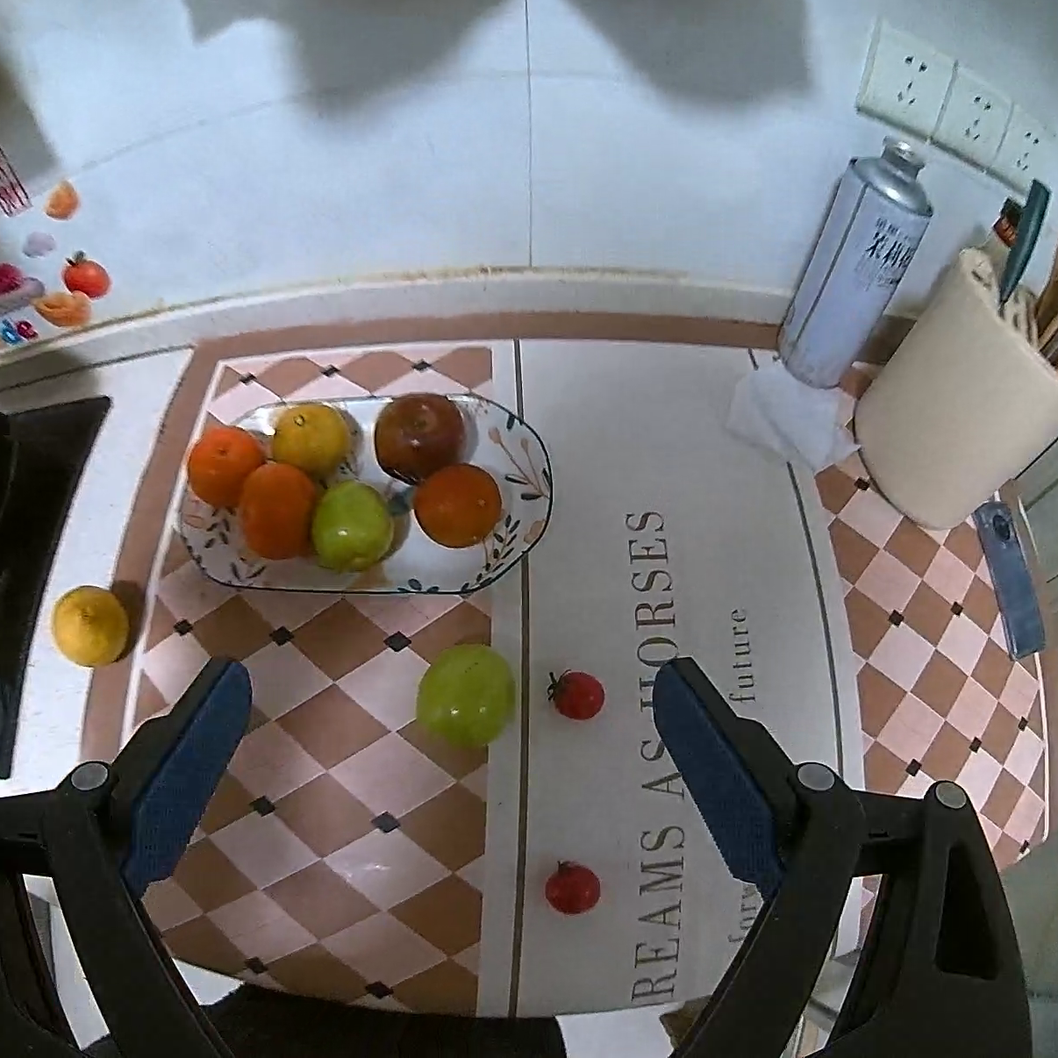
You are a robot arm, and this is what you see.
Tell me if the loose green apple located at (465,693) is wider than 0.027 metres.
yes
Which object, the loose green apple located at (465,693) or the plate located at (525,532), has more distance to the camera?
The plate lies farther out.
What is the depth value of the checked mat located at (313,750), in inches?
It's about 12.7 inches away.
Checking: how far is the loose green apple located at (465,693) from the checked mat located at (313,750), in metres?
Approximately 0.119 metres.
